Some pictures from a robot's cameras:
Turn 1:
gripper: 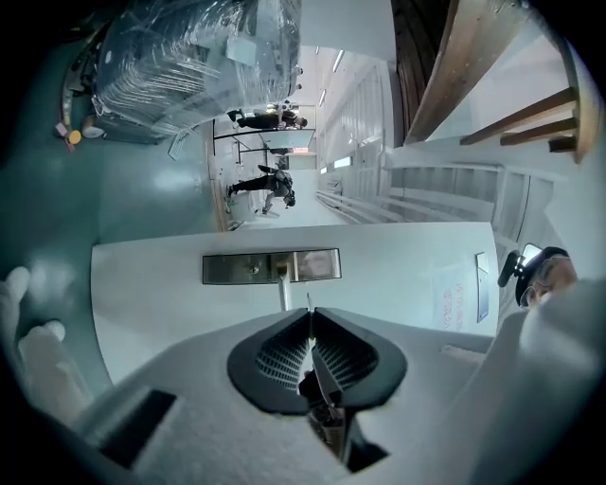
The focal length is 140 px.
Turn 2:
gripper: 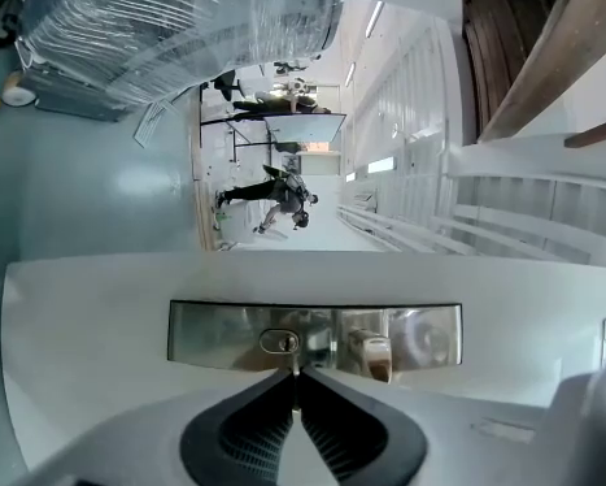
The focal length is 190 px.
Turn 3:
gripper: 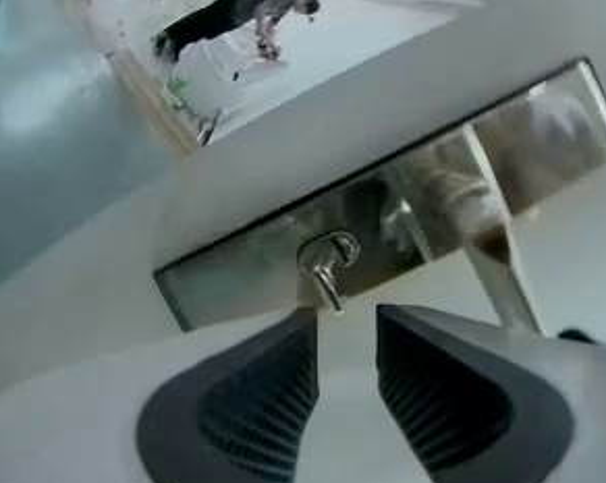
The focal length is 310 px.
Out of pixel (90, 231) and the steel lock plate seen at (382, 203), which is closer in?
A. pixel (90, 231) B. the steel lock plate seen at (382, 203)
B. the steel lock plate seen at (382, 203)
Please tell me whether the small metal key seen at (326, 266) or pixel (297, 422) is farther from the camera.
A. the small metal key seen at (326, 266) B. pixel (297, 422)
A. the small metal key seen at (326, 266)
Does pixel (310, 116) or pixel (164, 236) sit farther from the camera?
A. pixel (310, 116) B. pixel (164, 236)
B. pixel (164, 236)
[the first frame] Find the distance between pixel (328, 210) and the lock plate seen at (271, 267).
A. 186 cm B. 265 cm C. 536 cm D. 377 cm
D. 377 cm
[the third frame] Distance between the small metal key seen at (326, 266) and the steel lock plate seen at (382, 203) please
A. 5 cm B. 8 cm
A. 5 cm
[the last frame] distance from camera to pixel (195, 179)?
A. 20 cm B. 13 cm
A. 20 cm
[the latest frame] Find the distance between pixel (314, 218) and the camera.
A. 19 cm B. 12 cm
A. 19 cm
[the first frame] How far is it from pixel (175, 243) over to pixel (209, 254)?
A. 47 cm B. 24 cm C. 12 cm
C. 12 cm
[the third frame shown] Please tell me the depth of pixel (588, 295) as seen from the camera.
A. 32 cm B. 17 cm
B. 17 cm
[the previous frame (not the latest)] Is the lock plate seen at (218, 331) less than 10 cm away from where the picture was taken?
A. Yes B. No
B. No
